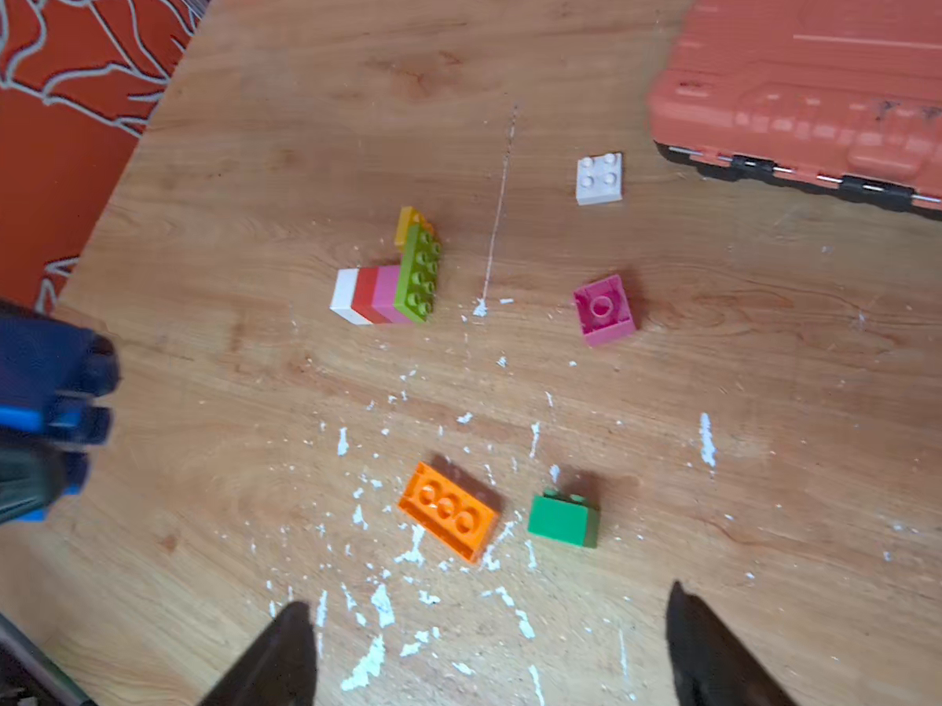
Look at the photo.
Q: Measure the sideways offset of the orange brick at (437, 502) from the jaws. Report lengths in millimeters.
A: Left: 38 millimeters
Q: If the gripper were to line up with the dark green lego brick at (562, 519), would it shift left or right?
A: Right
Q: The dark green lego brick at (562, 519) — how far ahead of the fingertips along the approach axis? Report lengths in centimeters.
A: ~15.0 centimeters
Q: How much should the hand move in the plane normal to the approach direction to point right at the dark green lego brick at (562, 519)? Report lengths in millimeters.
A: Right: 37 millimeters, down: 127 millimeters
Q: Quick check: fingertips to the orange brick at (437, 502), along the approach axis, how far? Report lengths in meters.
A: ~0.194 meters
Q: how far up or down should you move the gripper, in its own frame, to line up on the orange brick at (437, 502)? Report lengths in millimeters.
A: Down: 159 millimeters
